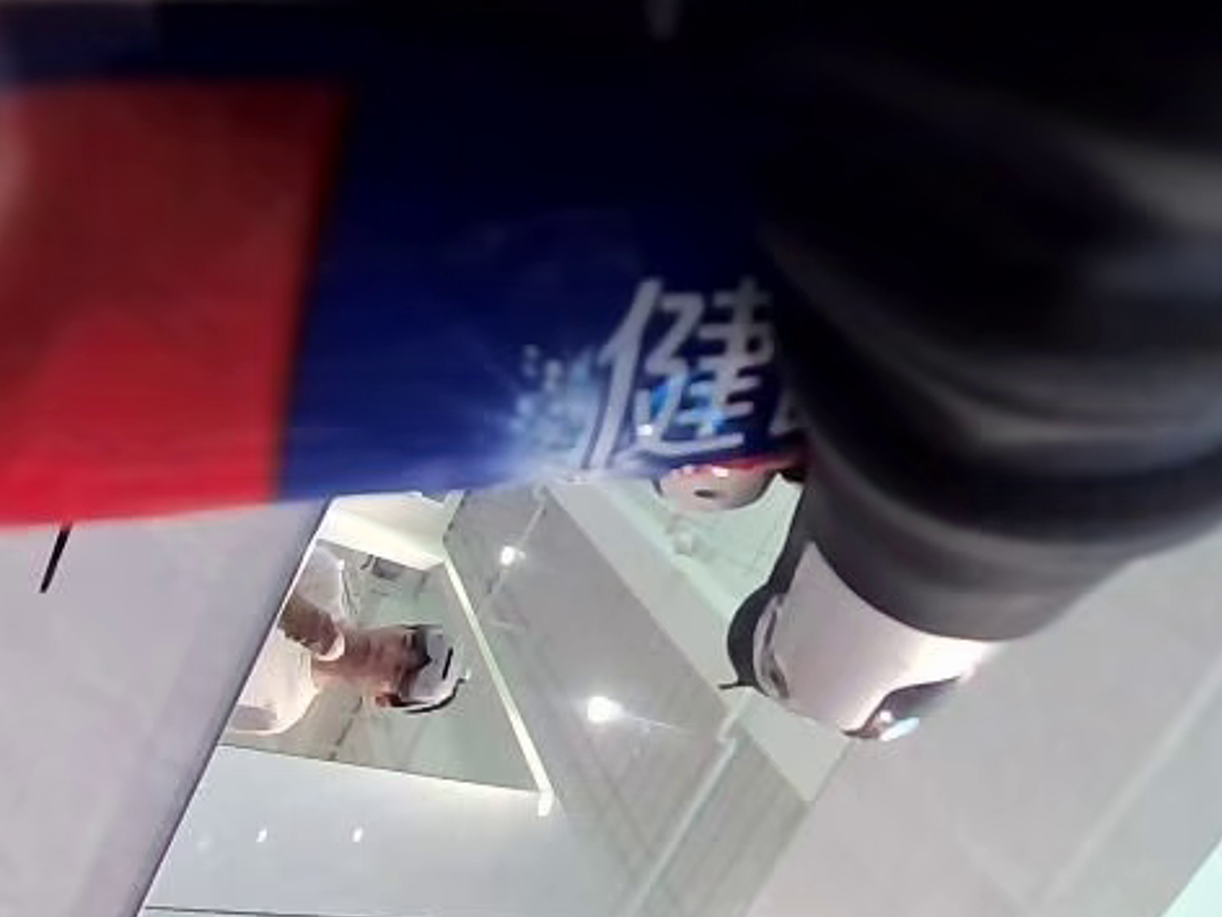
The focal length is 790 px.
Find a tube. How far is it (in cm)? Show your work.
Pixel: (211, 288)
Opposite edges: (272, 7), (310, 498)
Span in the image = √((310 − 272)² + (498 − 7)²) = 492 px
Real span ≈ 4.7 cm
Distance from the camera = focal length × real span ÷ span in the image = 790 × 4.7 ÷ 492 = 7.5 cm
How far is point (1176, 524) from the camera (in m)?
0.075
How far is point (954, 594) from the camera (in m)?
0.090
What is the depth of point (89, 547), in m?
0.472
